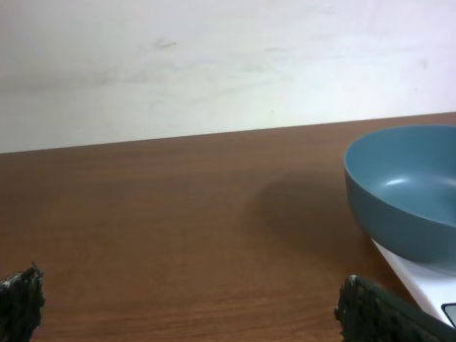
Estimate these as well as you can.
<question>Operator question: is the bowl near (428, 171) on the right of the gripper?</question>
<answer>Yes</answer>
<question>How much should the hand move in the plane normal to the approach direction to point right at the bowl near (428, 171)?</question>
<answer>24.8 cm to the right, then 7.1 cm down</answer>
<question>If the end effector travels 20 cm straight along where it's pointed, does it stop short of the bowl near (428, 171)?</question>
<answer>Yes</answer>
